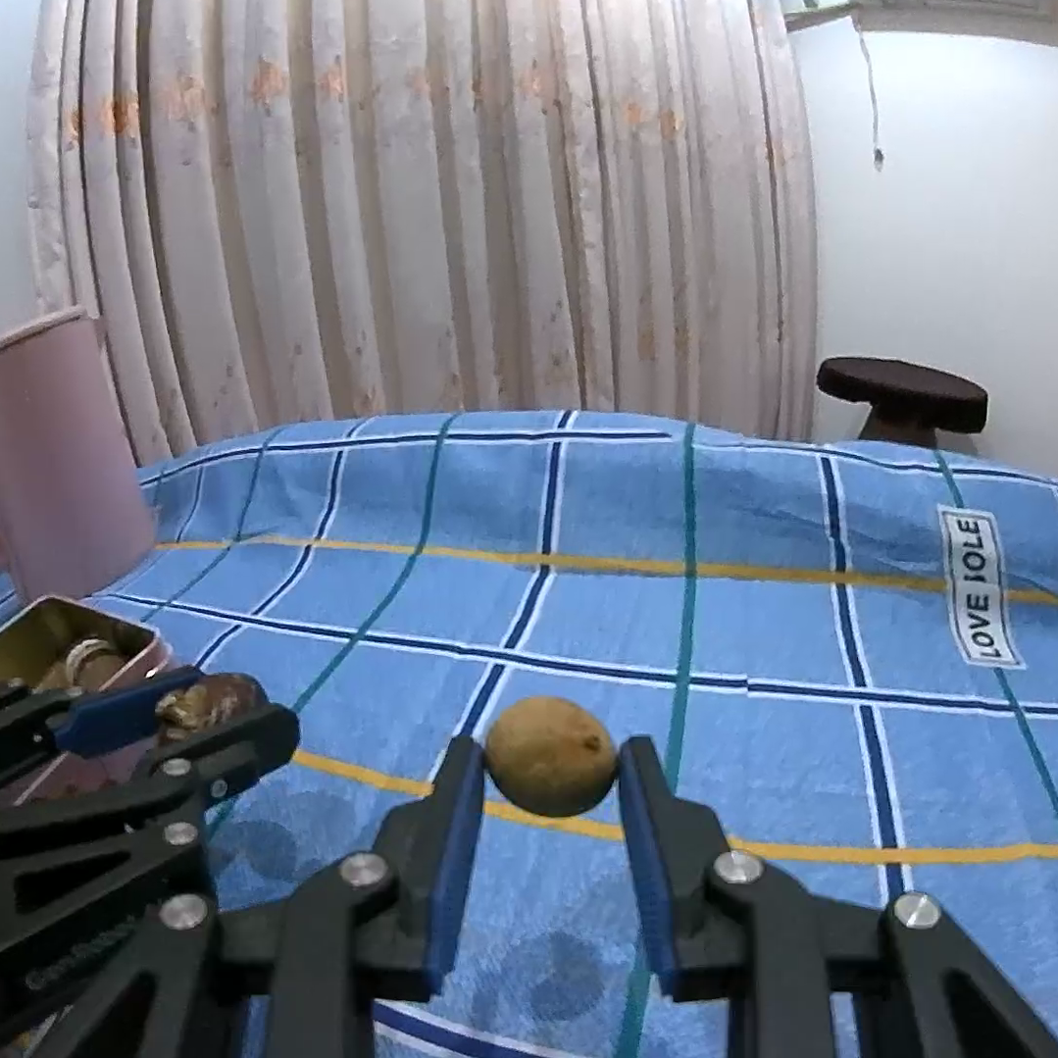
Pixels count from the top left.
- At what distance from the camera does the small tan-brown round fruit seen at x=549, y=750 appear? Answer in cm.
= 11.4
- How far should the jaws open to grab the small tan-brown round fruit seen at x=549, y=750? Answer in cm.
= 2.5
